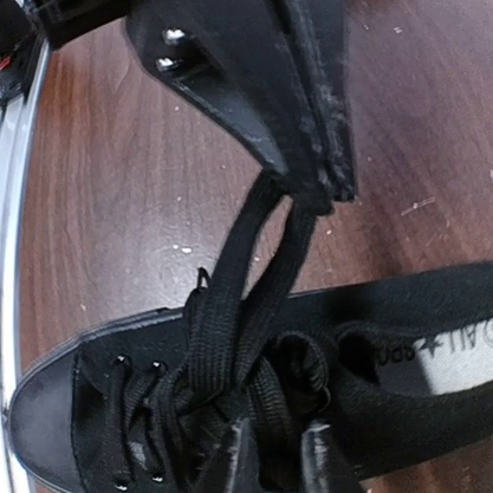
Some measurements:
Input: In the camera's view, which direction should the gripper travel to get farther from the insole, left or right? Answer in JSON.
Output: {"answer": "left"}
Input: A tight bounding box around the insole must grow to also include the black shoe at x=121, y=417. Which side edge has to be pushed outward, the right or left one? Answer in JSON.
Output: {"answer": "left"}
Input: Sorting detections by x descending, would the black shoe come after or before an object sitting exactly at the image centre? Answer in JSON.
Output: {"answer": "after"}
